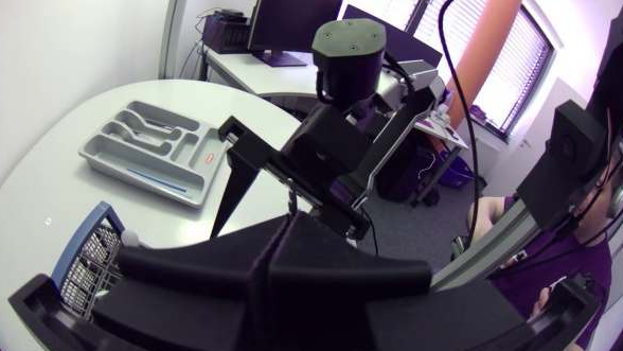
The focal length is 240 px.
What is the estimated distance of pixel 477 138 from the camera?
2690 mm

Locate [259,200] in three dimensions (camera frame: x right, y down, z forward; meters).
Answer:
(-0.128, 0.063, 0.577)

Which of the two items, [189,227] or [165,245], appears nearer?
[165,245]

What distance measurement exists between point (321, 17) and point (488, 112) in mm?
2846

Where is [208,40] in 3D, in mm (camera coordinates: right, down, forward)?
(-622, -799, 1183)

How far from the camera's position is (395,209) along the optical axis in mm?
1933

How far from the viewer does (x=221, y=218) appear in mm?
186

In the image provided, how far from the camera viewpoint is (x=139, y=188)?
0.455 metres

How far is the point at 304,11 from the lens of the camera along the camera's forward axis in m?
1.181

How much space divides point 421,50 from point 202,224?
193.9 cm

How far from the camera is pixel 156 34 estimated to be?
0.887 meters

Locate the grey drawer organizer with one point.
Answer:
(149,151)

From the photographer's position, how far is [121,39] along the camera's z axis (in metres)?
0.643

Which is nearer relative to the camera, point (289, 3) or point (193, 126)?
point (193, 126)

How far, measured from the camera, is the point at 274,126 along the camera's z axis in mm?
839

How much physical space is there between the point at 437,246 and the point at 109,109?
225.7 centimetres

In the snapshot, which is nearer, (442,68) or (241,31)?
(241,31)

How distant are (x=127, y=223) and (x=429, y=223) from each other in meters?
2.156
